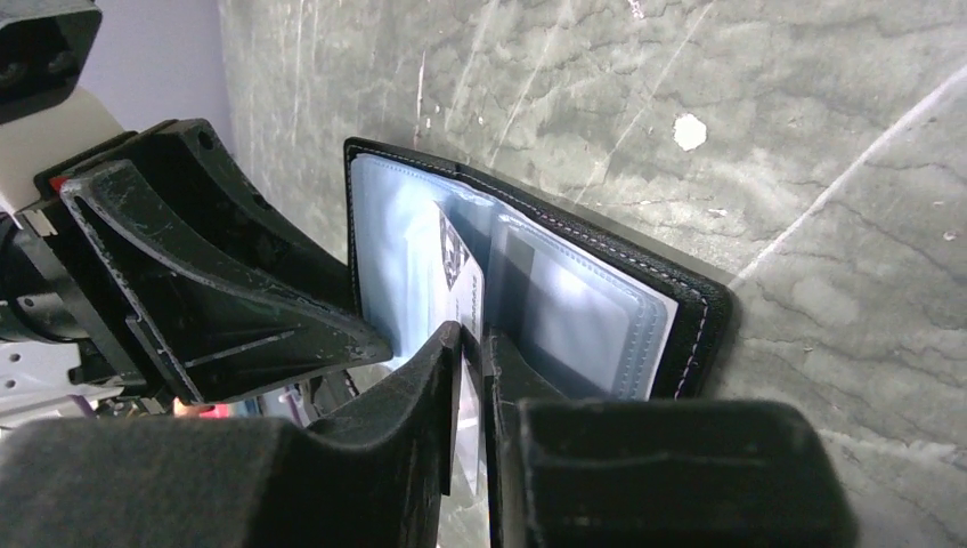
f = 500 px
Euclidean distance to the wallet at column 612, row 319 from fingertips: 1.9 in
